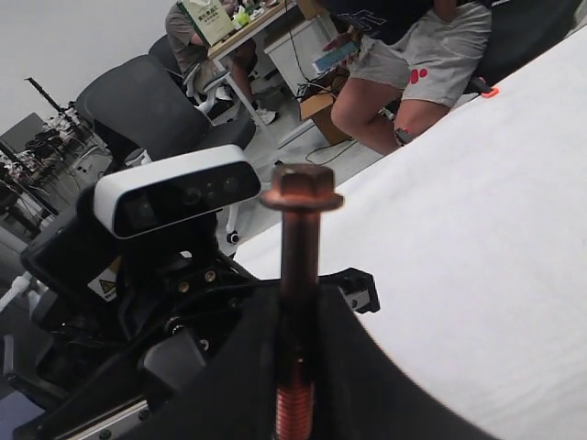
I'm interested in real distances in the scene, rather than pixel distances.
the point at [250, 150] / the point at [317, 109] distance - 40.5 in
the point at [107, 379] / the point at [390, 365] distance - 4.8 in
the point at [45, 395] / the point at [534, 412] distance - 13.9 in
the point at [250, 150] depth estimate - 129.3 in
